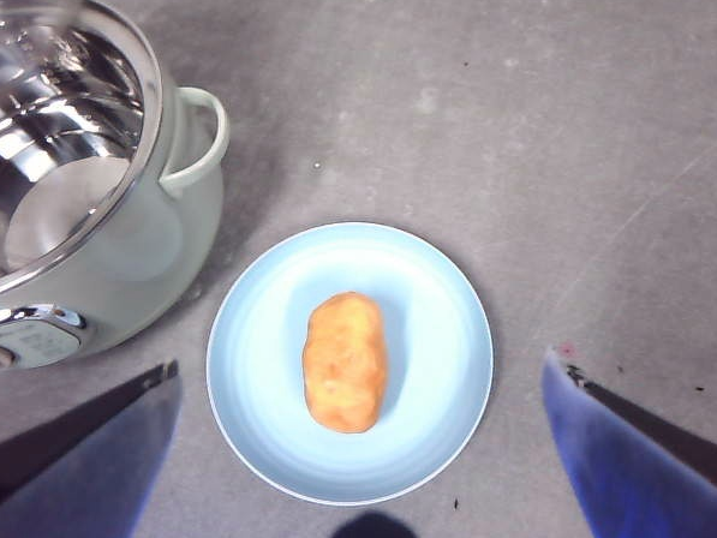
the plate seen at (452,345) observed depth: 39.4 centimetres
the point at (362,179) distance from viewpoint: 45.8 centimetres
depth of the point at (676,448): 8.9 centimetres
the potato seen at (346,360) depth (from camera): 34.3 centimetres
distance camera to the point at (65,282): 31.7 centimetres
